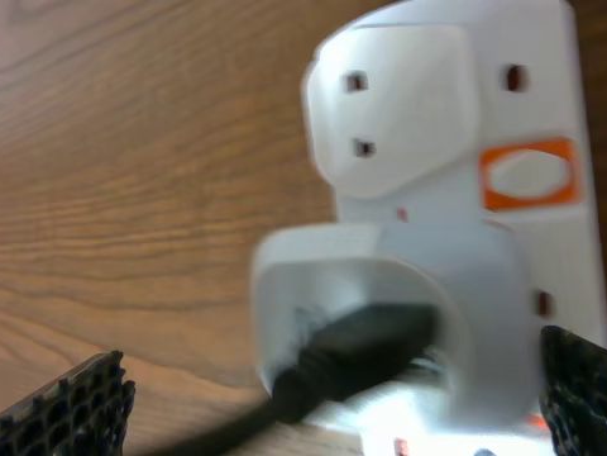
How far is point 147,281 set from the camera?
0.217 m

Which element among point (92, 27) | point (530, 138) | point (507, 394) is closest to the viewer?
point (507, 394)

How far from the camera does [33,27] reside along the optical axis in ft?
0.855

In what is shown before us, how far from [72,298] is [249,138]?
6.78 inches

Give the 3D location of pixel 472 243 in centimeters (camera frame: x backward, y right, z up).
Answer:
(-7.9, 3.3, -0.3)

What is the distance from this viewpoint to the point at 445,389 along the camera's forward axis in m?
0.076

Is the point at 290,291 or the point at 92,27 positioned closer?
the point at 290,291

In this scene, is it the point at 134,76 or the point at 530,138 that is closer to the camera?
the point at 530,138

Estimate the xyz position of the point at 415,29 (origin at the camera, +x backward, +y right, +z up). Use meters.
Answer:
(-0.100, 0.028, 0.049)

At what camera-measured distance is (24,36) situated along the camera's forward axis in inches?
10.53

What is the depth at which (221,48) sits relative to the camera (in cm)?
17.6

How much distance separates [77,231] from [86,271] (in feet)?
0.083

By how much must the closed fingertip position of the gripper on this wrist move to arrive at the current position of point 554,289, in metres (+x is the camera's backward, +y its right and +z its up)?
(0.000, 0.058, 0.020)

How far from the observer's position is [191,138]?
0.625 feet

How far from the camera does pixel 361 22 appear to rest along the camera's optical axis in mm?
110

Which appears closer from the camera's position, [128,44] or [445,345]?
[445,345]

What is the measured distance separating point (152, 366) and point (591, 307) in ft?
0.665

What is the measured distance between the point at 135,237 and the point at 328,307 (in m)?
0.162

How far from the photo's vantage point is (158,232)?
208mm

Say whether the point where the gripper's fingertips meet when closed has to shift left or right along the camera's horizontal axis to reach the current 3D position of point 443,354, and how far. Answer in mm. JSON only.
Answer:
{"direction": "right", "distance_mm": 24}

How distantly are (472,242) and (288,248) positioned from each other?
0.132 ft

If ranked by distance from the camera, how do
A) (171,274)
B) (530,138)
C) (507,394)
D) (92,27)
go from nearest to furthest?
(507,394) → (530,138) → (171,274) → (92,27)

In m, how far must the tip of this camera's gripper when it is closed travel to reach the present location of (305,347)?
0.042

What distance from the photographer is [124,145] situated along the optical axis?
219 millimetres

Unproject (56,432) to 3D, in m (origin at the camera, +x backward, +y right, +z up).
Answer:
(-0.076, -0.045, -0.037)

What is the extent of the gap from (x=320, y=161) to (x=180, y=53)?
11.3 centimetres

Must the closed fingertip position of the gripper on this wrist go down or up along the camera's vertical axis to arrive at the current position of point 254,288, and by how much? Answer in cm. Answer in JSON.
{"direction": "up", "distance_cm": 2.0}
